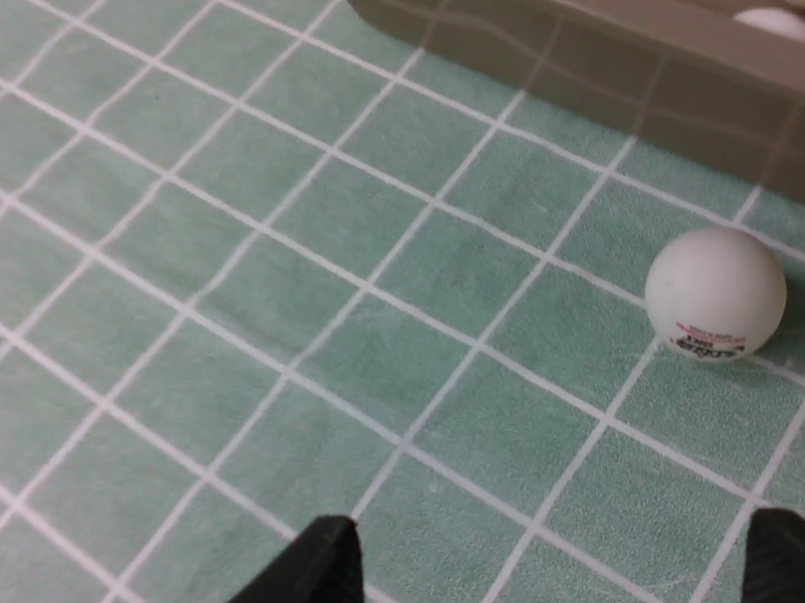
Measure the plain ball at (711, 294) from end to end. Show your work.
Actual span ~ 3.9 cm
Endpoints: (645, 294), (786, 294)
Span in pixels = 786 - 645 = 141 px
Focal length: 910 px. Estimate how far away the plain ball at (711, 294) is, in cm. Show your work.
Depth = focal length * actual span / span in pixels = 910 * 3.9 / 141 = 25.2 cm
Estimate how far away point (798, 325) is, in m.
0.282
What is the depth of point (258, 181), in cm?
33.8
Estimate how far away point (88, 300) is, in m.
0.321
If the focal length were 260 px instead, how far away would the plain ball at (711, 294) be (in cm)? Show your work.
Depth = focal length * actual span / span in pixels = 260 * 3.9 / 141 = 7.2 cm
